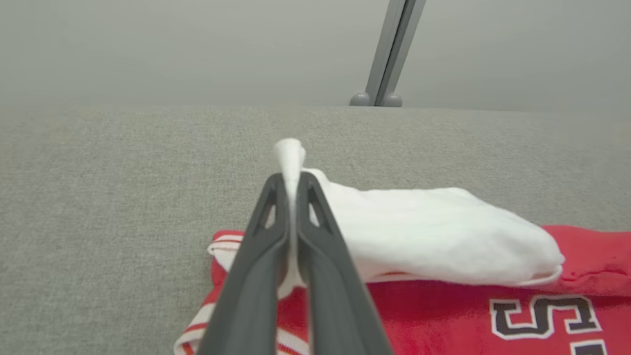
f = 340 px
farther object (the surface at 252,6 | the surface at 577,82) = The surface at 577,82
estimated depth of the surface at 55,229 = 7.5 inches
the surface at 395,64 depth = 25.4 inches
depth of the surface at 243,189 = 9.3 inches
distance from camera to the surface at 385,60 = 24.9 inches
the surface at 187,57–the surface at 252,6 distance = 5.5 inches
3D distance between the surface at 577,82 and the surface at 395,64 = 17.0 inches
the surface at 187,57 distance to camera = 22.0 inches
